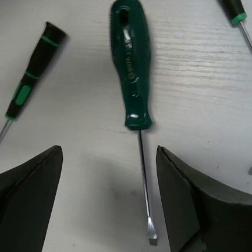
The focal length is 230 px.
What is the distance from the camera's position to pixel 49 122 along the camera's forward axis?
21.2cm

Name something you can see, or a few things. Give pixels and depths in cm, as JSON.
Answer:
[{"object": "small screwdriver", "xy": [31, 77], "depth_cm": 20.2}, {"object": "stout screwdriver", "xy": [131, 71], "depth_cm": 16.7}, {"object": "thin screwdriver", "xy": [234, 7], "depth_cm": 16.2}]

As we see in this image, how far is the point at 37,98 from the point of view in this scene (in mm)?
214

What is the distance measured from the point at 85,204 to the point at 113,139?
0.067m

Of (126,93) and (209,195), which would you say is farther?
(126,93)

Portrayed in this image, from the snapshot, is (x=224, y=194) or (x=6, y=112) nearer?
(x=224, y=194)

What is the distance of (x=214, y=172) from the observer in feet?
0.587

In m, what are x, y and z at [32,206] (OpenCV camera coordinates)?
(-0.041, 0.036, 0.098)

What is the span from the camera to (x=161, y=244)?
0.193m

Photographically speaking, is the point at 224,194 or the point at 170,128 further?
the point at 170,128

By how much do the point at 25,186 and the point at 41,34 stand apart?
0.150 meters

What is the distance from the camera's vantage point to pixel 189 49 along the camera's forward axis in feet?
0.585

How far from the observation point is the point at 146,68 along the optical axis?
6.68 inches

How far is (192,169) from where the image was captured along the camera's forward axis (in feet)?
0.346

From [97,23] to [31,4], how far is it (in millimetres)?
70

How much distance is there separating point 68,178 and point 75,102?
7.1 centimetres

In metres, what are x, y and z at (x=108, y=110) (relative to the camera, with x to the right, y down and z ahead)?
(-0.016, -0.013, 0.197)

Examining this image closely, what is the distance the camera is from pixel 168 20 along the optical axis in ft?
0.594
